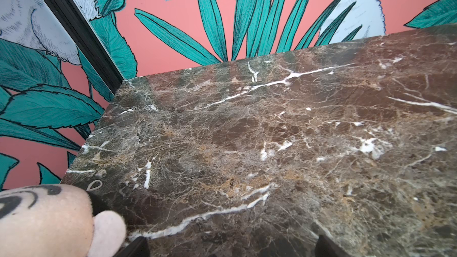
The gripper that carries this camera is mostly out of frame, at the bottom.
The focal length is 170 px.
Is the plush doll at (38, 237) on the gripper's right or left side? left
